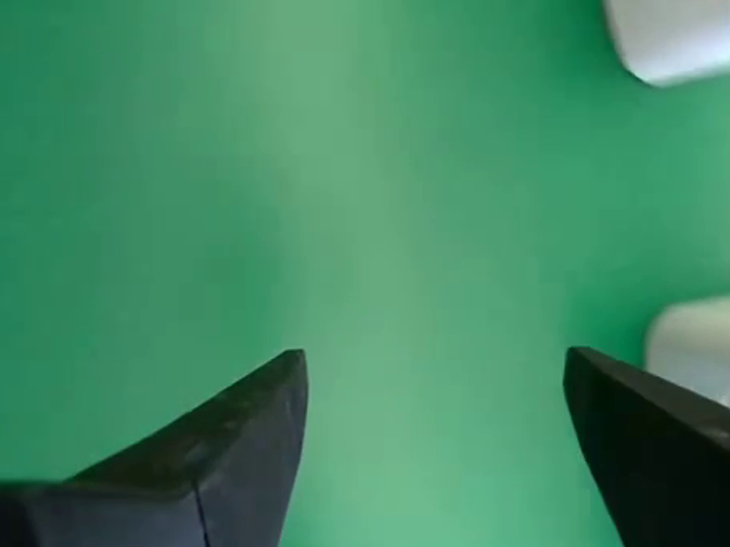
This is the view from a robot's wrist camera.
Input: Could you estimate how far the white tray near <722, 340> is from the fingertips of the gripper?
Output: roughly 0.199 m
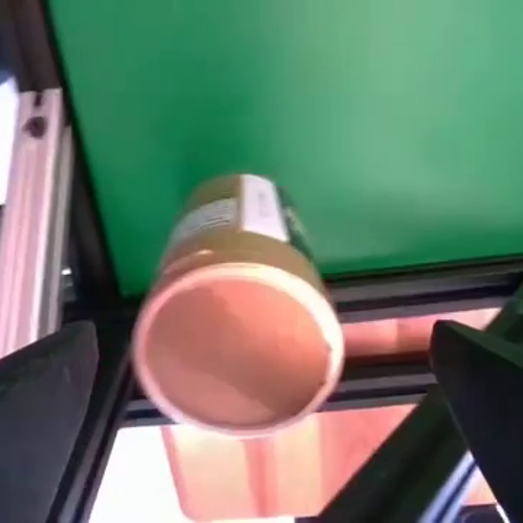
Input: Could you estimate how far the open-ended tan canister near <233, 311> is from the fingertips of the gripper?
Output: roughly 0.020 m
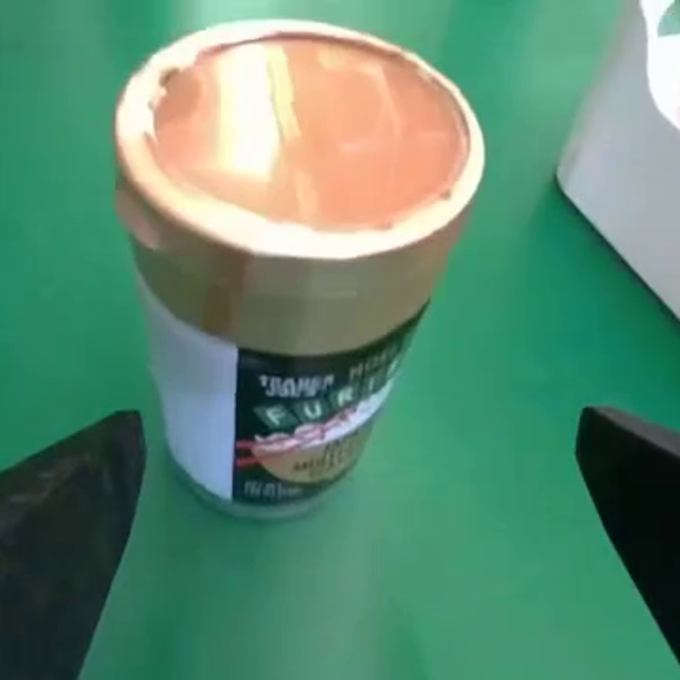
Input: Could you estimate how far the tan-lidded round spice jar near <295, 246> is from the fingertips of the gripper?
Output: roughly 0.043 m
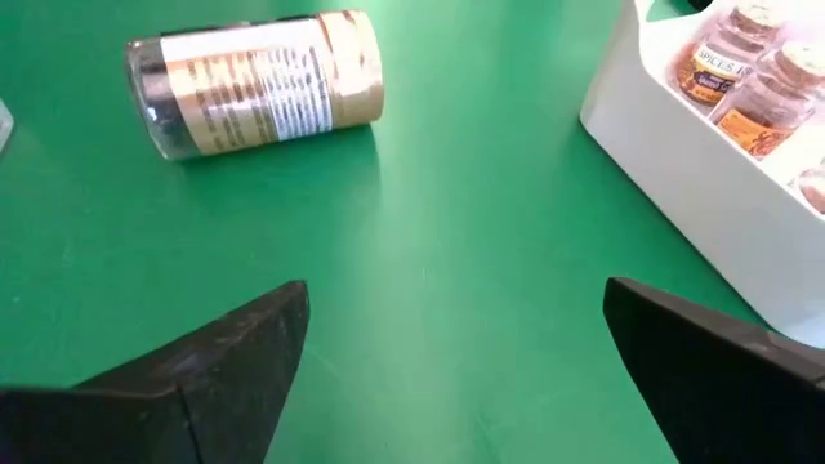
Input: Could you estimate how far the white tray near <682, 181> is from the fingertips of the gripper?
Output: roughly 0.165 m
